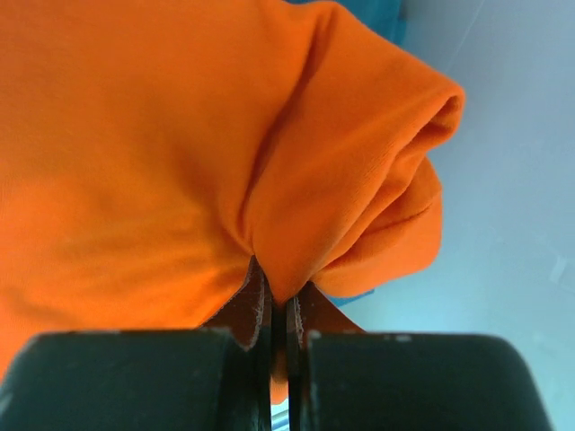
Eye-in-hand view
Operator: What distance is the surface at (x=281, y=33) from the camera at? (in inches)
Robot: It's 5in away.
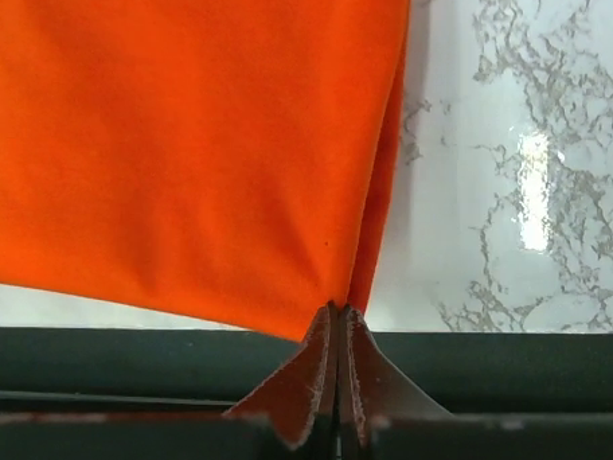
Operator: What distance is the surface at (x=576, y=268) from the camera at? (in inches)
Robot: It's 6in away.
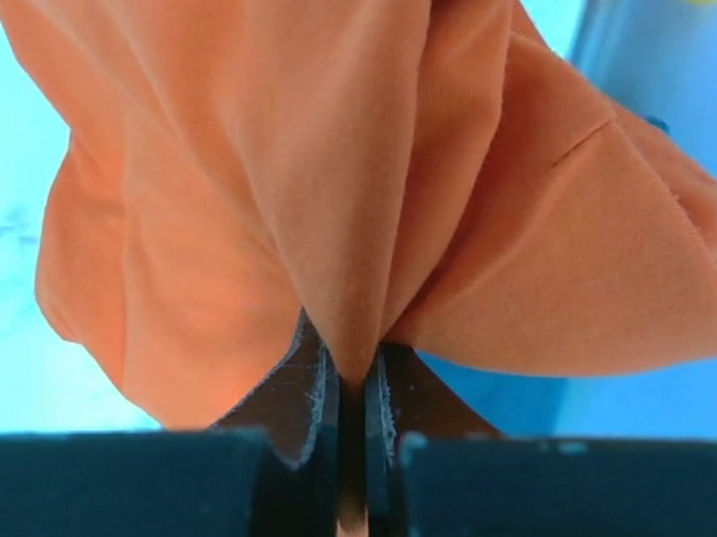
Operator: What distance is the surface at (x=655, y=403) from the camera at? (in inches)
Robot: It's 15in away.
